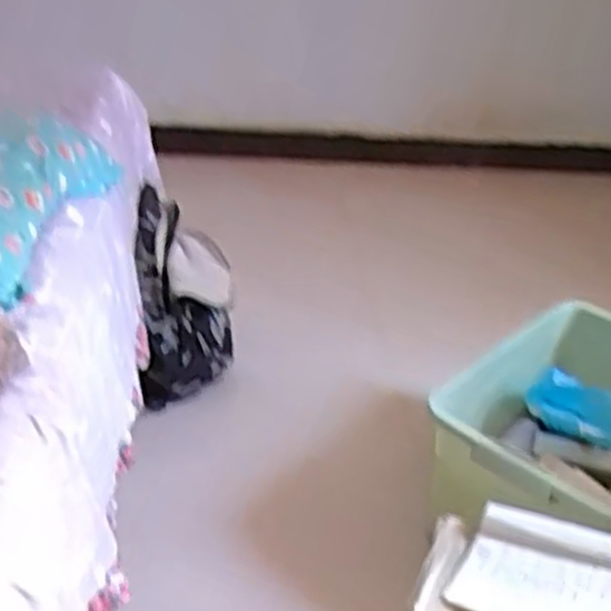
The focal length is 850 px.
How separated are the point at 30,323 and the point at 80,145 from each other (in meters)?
0.412

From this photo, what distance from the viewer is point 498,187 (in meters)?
2.762

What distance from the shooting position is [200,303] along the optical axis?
5.488ft

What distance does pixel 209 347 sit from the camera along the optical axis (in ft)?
5.628

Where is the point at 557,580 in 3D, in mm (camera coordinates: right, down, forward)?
(301, 327, 969)

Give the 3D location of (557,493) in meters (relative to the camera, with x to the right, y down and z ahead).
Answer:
(0.349, 0.260, 1.142)

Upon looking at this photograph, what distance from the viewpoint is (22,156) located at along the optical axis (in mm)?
1150

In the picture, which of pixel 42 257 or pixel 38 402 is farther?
pixel 42 257

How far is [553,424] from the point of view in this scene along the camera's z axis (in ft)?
4.732

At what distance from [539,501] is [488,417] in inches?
16.69

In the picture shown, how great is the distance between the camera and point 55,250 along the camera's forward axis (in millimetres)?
1097

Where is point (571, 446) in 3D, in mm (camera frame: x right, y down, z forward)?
(461, 245, 1438)

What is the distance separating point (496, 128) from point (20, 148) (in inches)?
78.85

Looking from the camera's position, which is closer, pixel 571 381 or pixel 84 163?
pixel 84 163

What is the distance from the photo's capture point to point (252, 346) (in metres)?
1.841

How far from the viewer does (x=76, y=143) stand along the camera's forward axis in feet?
4.132

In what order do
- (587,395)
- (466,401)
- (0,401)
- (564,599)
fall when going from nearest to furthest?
1. (0,401)
2. (564,599)
3. (587,395)
4. (466,401)

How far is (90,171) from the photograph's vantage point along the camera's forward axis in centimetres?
129.0

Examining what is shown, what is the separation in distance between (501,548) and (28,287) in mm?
641

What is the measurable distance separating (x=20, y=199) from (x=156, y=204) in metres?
0.531

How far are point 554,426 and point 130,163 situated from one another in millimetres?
900

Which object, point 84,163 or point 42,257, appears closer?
point 42,257

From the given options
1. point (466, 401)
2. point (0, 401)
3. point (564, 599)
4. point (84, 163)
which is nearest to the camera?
point (0, 401)
